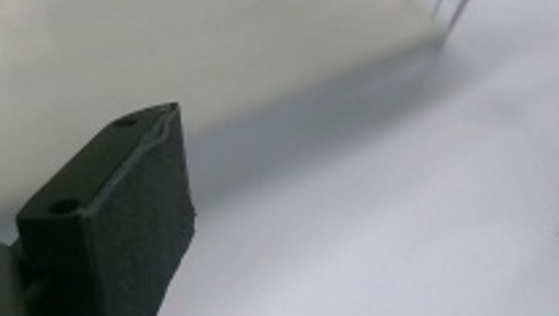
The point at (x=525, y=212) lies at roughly 35 centimeters from the camera.
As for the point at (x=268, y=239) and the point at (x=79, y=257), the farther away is the point at (x=268, y=239).
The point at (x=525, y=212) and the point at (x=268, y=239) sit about 17 centimeters from each other.
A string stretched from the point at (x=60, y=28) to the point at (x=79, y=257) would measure 29 centimeters.
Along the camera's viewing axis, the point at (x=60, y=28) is 33 centimeters out.
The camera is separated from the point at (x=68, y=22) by 34 centimeters.
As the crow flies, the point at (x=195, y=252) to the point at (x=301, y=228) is 6 centimeters.
